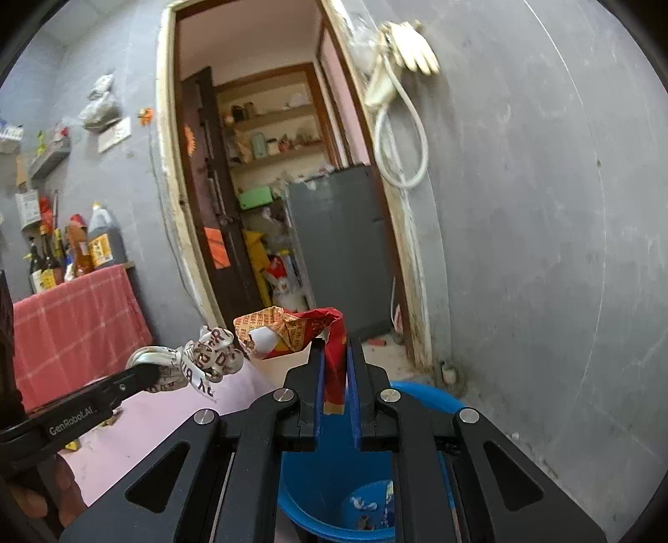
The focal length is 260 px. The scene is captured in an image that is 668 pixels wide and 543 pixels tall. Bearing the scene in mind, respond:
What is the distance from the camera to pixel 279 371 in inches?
48.42

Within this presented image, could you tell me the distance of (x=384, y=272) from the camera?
1.23m

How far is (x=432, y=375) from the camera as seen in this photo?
915 millimetres

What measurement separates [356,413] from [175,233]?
2.769 feet

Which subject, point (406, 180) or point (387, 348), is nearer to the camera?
point (406, 180)

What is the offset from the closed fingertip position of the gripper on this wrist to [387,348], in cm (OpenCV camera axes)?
(26.8, 30.1, 106.2)

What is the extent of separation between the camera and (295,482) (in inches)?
10.49

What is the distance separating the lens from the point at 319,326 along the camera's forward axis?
0.374 feet

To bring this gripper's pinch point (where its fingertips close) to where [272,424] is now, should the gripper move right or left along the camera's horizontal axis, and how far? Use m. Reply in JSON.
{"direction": "left", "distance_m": 0.018}

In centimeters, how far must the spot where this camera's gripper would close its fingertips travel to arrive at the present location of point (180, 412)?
27.1

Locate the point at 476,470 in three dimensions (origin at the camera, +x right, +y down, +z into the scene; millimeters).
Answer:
(36, 48, 43)

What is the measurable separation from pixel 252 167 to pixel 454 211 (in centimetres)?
171.0

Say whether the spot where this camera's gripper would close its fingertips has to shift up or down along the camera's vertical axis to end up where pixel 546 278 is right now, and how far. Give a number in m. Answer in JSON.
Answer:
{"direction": "up", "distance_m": 0.037}

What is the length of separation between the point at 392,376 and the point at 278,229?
3.991 feet

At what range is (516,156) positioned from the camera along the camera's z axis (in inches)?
14.83

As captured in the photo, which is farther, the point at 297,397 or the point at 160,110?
the point at 160,110

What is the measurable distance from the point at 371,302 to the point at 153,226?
1010 mm

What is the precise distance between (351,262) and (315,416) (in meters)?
1.13

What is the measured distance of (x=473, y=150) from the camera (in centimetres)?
50.2

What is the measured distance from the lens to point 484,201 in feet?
1.76

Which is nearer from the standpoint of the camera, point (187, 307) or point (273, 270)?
point (187, 307)

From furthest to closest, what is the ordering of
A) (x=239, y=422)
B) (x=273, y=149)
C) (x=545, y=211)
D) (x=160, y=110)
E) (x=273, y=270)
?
(x=273, y=149) → (x=273, y=270) → (x=160, y=110) → (x=545, y=211) → (x=239, y=422)

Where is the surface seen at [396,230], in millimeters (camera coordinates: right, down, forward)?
(222, -165, 844)

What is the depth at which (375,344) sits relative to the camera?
1.26 meters

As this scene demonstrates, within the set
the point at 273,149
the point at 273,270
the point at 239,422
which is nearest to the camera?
the point at 239,422

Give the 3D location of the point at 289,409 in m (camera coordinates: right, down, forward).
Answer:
(-0.013, 0.041, 0.072)

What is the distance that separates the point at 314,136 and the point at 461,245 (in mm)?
1695
